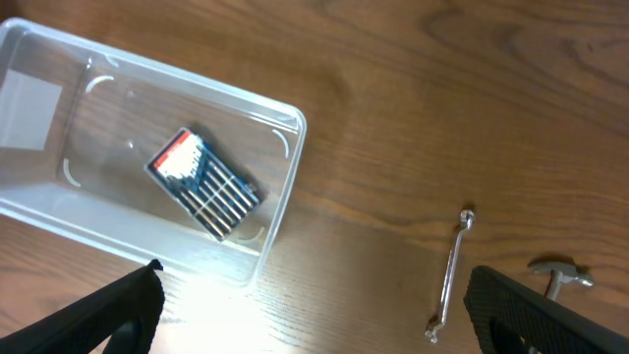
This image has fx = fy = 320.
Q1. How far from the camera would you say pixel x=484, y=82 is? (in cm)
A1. 38.1cm

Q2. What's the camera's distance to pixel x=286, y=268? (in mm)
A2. 395mm

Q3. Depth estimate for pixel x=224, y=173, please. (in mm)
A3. 389mm

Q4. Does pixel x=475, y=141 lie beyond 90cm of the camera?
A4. nope

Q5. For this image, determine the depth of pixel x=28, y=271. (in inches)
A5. 16.3in

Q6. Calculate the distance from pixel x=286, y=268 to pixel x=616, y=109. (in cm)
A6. 43.6cm

